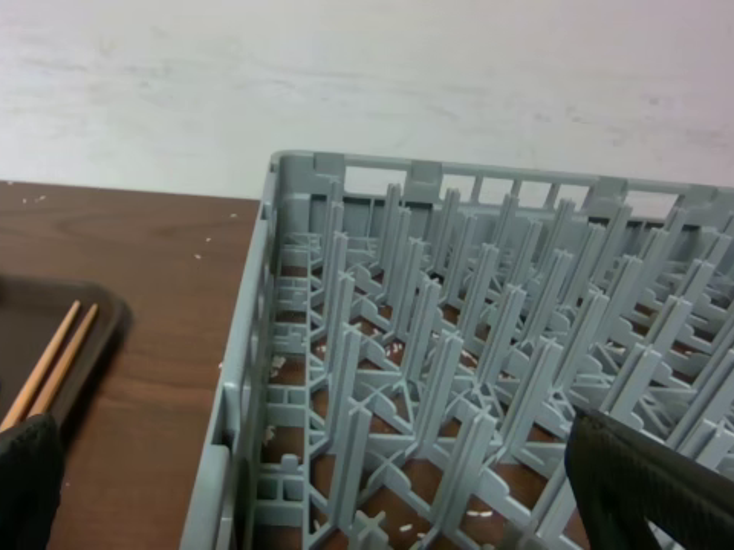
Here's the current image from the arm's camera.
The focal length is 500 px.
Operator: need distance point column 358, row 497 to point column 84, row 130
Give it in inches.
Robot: 19.9 inches
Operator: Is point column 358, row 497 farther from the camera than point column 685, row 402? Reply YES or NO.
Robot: NO
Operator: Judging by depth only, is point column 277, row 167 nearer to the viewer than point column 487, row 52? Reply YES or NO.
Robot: YES
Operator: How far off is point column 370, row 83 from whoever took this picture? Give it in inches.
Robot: 21.2 inches
